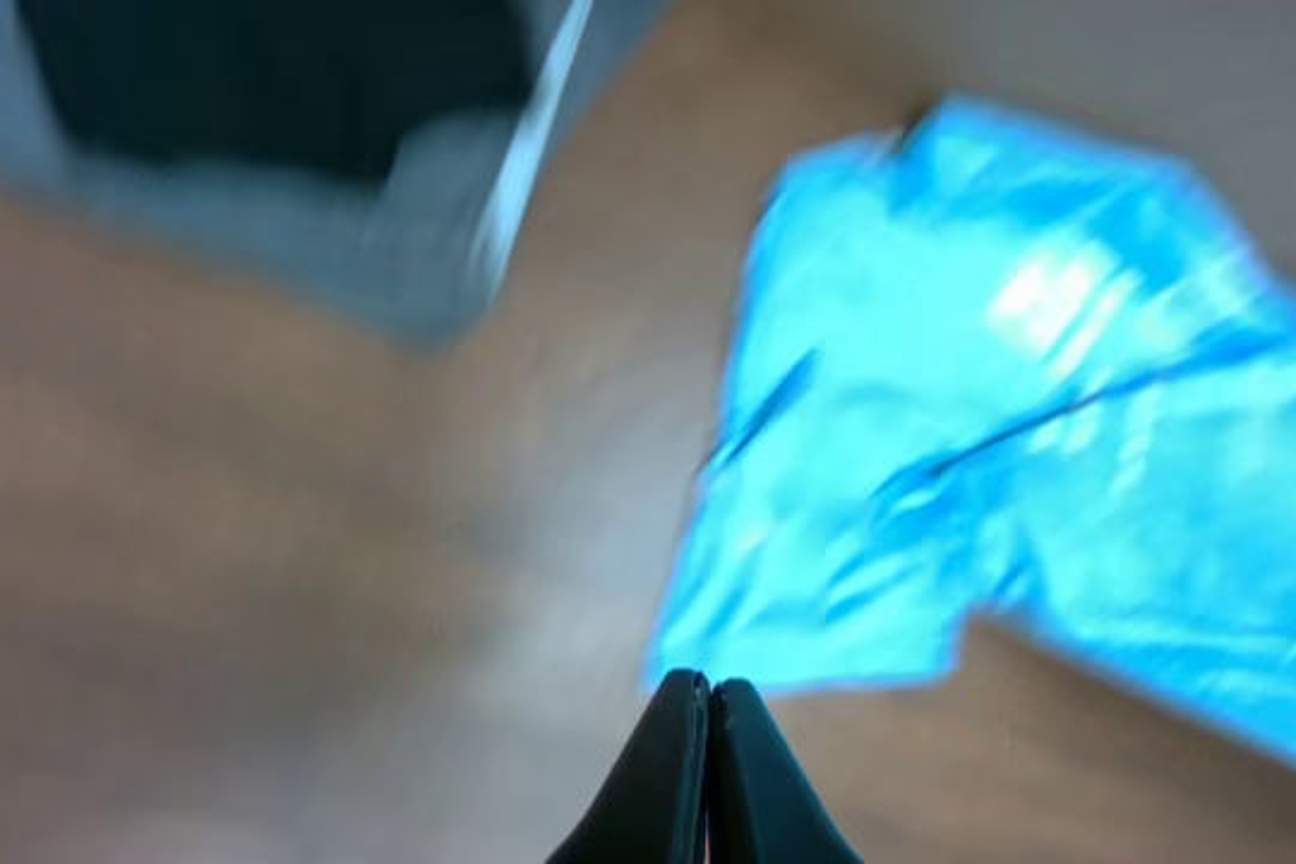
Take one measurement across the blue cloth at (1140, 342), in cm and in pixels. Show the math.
Actual span ~ 32.6 cm
Edge pixels: (1081, 654), (1175, 162)
Span in the image = sqrt((1175 - 1081)**2 + (654 - 162)**2) = 501 px
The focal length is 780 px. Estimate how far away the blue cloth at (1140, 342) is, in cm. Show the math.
Depth = focal length * actual span / span in the image = 780 * 32.6 / 501 = 50.8 cm
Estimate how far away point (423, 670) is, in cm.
41.3
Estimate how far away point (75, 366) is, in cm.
38.4
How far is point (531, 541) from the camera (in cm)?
43.7
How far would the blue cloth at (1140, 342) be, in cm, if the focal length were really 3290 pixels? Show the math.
Depth = focal length * actual span / span in the image = 3290 * 32.6 / 501 = 214.1 cm
